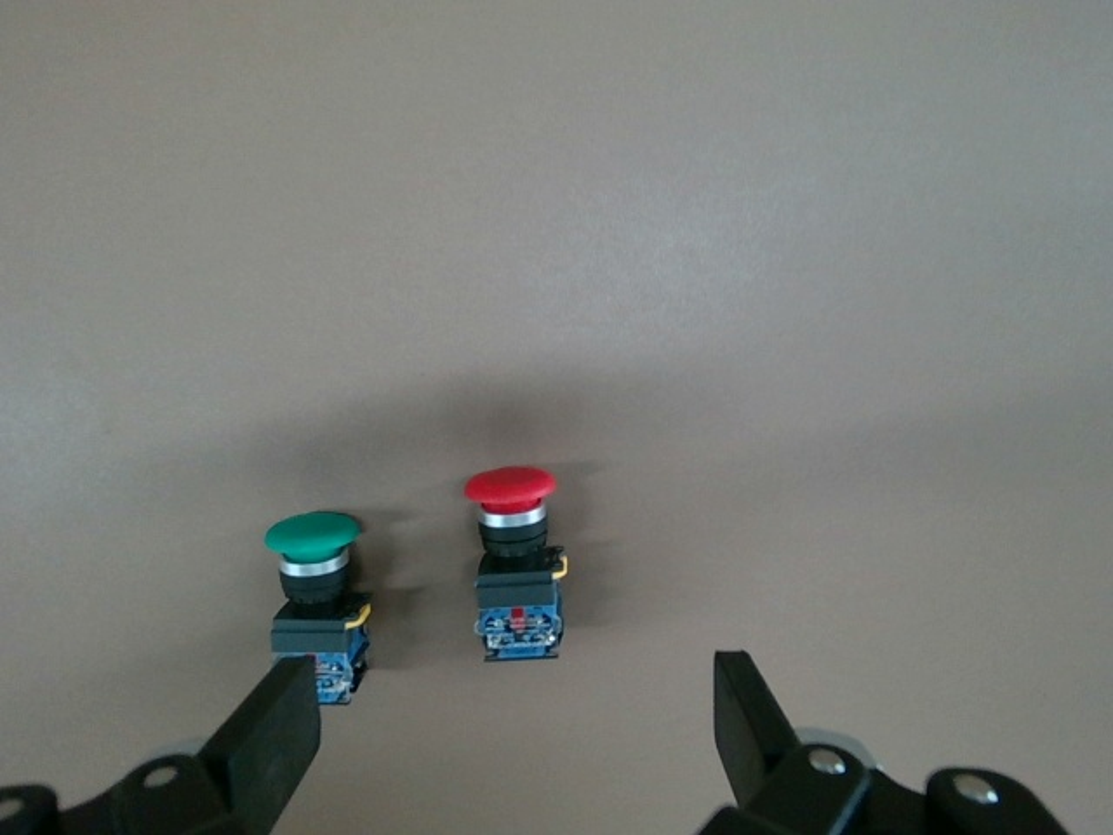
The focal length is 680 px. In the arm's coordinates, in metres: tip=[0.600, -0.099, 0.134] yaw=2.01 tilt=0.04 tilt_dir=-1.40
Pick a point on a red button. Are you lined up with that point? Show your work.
Red button: at (517, 557)
Going straight down, the gripper lands at: (542, 528)
Offset right in the image ≈ -0.011 m
Offset up in the image ≈ -0.014 m
Image right, in the arm's axes = (cos(yaw), sin(yaw)) = (cos(2.01), sin(2.01)) = (-0.425, 0.905)
Image up, in the arm's axes = (-sin(yaw), cos(yaw)) = (-0.905, -0.425)
Move = offset right * image right + offset up * image up = -0.011 * (-0.425, 0.905) + (-0.014) * (-0.905, -0.425) = (0.017, -0.004) m
New position = tip + move = (0.600, -0.099) + (0.017, -0.004) = (0.617, -0.103) m
Distance to move = sqrt(0.017^2 + (-0.004)^2) = 0.017 m
Lined up (within 0.02 m)? 0.017 < 0.02, so yes
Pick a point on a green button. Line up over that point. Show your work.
Green button: at (315, 583)
Going straight down, the gripper lands at: (542, 528)
Offset right in the image ≈ -0.098 m
Offset up in the image ≈ -0.023 m
Image right, in the arm's axes = (cos(yaw), sin(yaw)) = (cos(2.01), sin(2.01)) = (-0.425, 0.905)
Image up, in the arm's axes = (-sin(yaw), cos(yaw)) = (-0.905, -0.425)
Move = offset right * image right + offset up * image up = -0.098 * (-0.425, 0.905) + (-0.023) * (-0.905, -0.425) = (0.062, -0.079) m
New position = tip + move = (0.600, -0.099) + (0.062, -0.079) = (0.662, -0.178) m
Distance to move = sqrt(0.062^2 + (-0.079)^2) = 0.100 m
Lined up before moving (within 0.02 m)? 0.100 >= 0.02, so no
